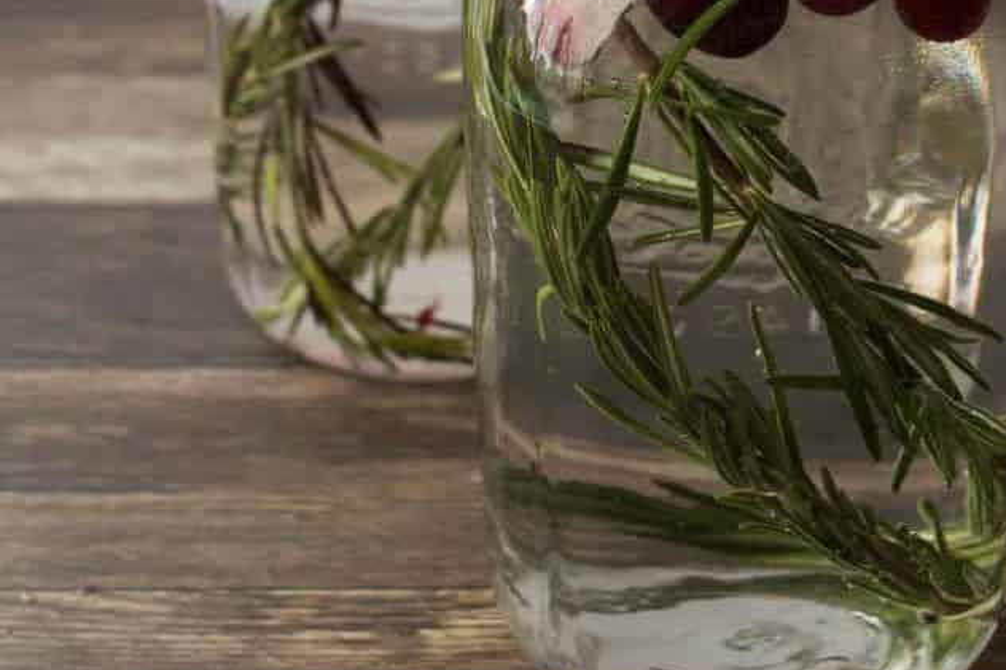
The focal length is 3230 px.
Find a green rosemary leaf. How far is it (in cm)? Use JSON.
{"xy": [615, 174], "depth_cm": 49.8}
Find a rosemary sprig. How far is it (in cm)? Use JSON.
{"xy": [725, 406], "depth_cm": 51.2}
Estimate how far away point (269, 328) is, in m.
0.659
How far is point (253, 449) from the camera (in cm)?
61.8
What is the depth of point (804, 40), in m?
0.508
